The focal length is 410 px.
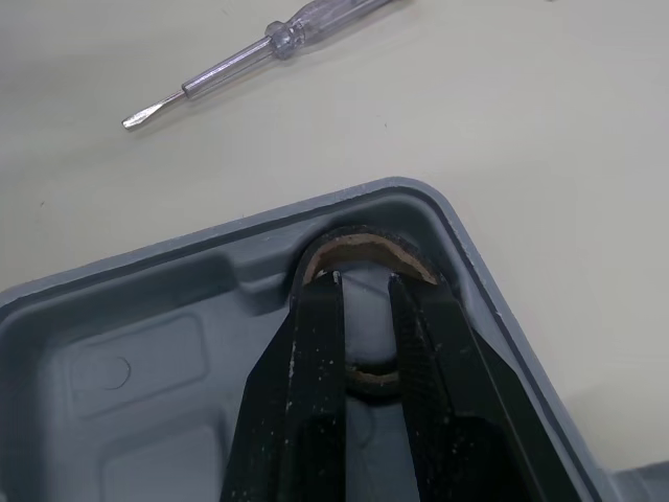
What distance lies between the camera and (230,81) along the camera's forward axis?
152 mm

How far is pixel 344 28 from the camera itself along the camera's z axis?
0.545ft

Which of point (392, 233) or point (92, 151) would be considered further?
point (92, 151)

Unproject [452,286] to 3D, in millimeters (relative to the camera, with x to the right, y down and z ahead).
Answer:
(29, 8, 101)

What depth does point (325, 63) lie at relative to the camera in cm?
15.8

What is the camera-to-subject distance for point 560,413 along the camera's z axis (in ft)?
0.274

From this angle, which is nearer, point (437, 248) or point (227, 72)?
point (437, 248)

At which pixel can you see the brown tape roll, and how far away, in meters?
(360, 240), 0.106 meters

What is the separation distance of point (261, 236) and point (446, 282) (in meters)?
0.047

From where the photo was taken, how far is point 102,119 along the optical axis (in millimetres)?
142

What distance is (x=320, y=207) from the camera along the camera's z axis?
0.337 ft

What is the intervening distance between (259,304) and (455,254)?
5.1cm

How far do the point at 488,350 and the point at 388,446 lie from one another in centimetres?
3.6

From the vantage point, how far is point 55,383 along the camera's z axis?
99 millimetres

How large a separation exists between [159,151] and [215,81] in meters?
0.035

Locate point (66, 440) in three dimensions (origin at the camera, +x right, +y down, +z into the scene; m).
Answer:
(-0.063, 0.043, 0.093)

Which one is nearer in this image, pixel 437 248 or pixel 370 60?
pixel 437 248

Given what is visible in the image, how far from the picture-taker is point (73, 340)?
0.102 meters
